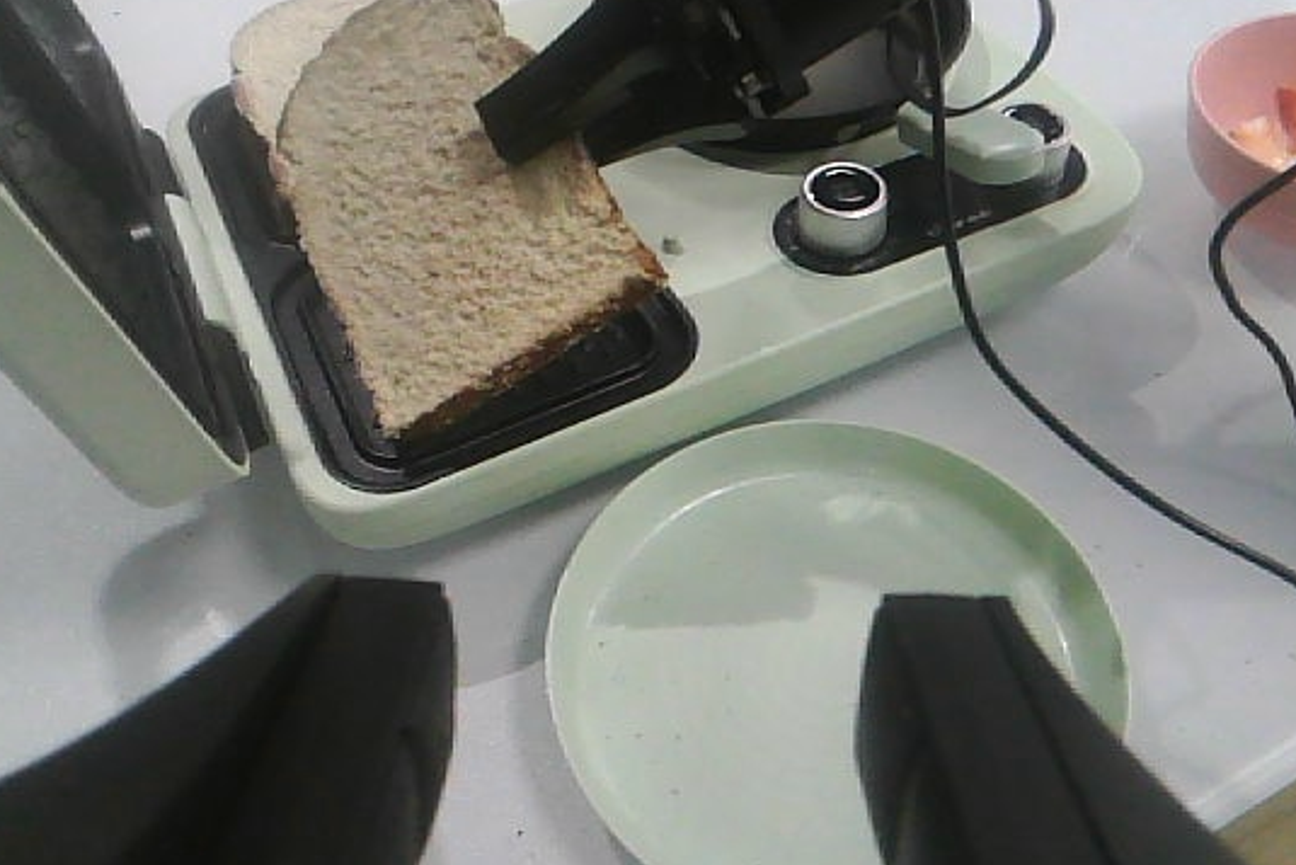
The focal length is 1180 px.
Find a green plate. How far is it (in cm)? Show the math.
Location: (720, 592)
Edges: (621, 842), (1007, 485)
Apparent size = sqrt((1007 - 621)^2 + (842 - 485)^2) = 526 px
Actual size: about 18.3 cm
Depth = focal length * actual size / apparent size = 1180 * 18.3 / 526 = 41.1 cm
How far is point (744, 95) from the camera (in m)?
0.35
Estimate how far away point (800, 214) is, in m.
0.44
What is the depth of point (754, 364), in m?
0.42
